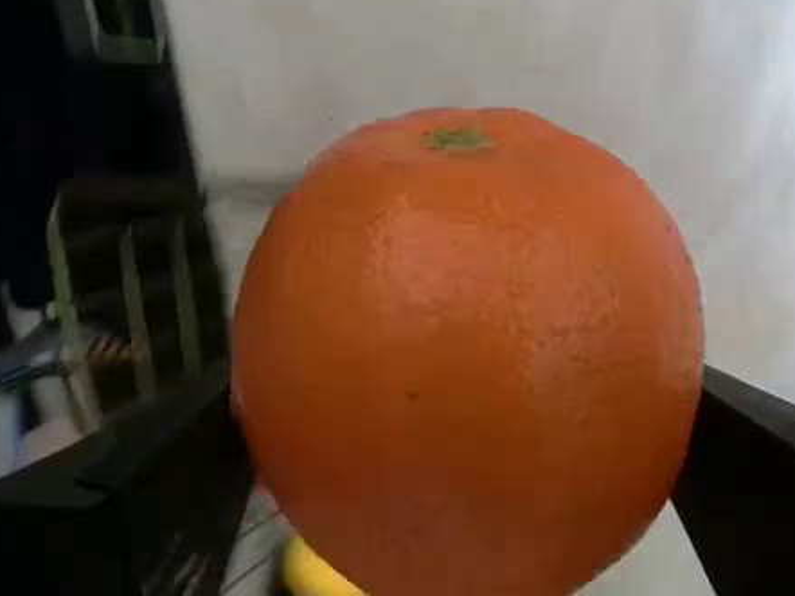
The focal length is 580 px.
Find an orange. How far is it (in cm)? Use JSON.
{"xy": [466, 348], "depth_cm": 6.7}
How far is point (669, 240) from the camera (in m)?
0.078
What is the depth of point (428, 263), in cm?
6.8
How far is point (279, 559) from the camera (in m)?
0.398
